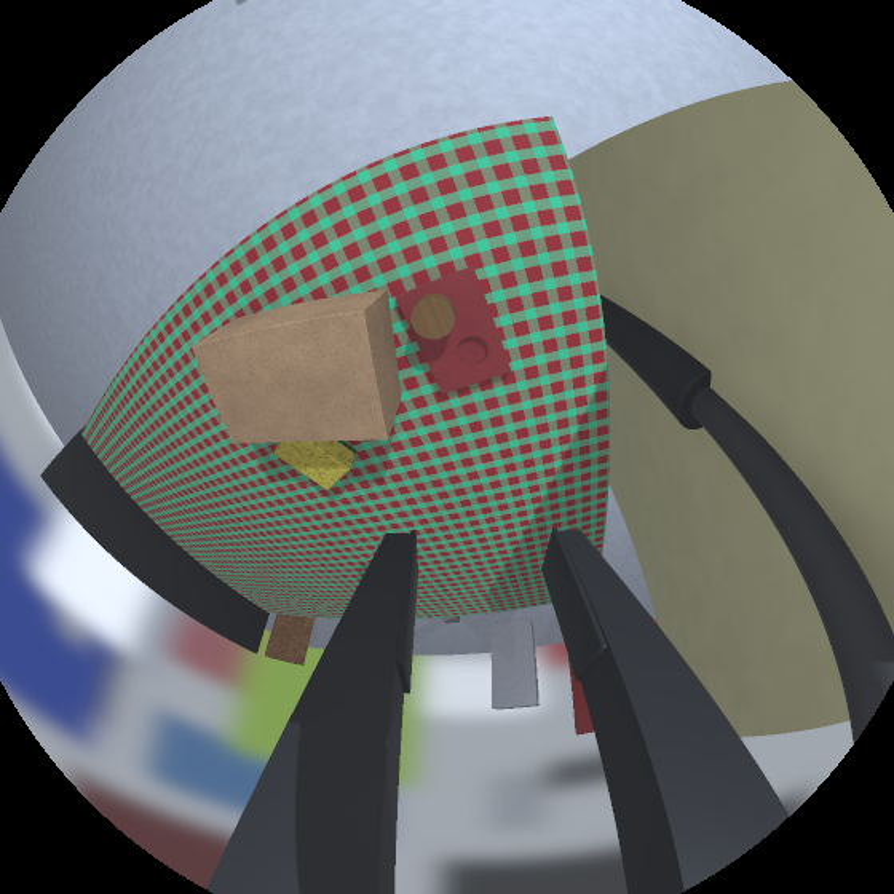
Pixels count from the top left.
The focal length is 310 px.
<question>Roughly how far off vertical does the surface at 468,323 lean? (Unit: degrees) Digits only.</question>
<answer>90</answer>
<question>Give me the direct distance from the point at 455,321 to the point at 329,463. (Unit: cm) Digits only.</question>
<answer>22.3</answer>
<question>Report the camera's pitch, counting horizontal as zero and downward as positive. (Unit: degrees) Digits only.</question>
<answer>51</answer>
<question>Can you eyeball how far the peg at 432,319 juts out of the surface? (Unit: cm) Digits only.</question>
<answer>2.1</answer>
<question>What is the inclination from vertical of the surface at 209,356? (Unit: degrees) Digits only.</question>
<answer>90</answer>
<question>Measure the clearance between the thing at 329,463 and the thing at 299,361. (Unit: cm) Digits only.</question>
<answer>1.4</answer>
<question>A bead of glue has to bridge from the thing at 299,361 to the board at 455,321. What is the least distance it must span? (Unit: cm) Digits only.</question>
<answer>0.8</answer>
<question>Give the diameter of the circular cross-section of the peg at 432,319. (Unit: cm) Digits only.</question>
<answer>3.9</answer>
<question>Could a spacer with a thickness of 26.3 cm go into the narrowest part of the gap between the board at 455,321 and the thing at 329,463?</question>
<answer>No.</answer>
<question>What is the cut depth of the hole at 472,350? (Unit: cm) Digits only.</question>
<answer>0.6</answer>
